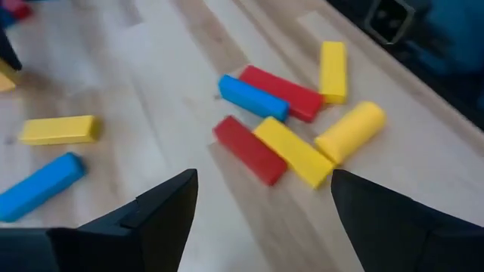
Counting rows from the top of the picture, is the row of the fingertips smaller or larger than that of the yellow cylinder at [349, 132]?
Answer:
Larger
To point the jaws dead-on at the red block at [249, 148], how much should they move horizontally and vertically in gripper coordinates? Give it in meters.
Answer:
Left: 0.005 m, down: 0.029 m
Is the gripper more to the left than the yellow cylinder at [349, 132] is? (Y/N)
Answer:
Y
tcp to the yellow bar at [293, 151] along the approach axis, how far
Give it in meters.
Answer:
0.104 m
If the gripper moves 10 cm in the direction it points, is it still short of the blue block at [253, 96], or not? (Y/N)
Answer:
Y
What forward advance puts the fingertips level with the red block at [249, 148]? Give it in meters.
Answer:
0.110 m
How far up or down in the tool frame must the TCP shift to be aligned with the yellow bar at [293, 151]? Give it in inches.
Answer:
Down: 1.2 in
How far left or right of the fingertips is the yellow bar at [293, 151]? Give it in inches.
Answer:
Right: 1.3 in
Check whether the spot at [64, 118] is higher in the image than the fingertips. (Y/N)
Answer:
Y
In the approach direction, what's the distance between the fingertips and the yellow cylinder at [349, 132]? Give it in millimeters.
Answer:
100 mm
